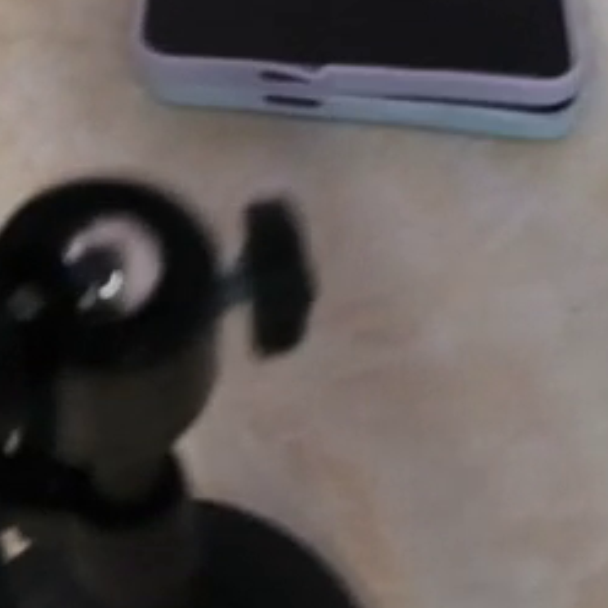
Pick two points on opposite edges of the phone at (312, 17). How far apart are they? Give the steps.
Real size ≈ 15.0 cm
Endpoints: (143, 0), (582, 45)
Size in the image = √((582 - 143)² + (45 - 0)²) = 441 px
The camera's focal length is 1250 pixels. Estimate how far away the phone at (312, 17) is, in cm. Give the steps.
Depth = focal length × real size / size in the image = 1250 × 15.0 / 441 = 42.5 cm
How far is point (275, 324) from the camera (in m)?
0.155
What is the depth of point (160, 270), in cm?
14.2
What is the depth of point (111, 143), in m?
0.422
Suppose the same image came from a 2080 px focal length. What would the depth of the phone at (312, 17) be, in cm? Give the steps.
Depth = focal length × real size / size in the image = 2080 × 15.0 / 441 = 70.7 cm
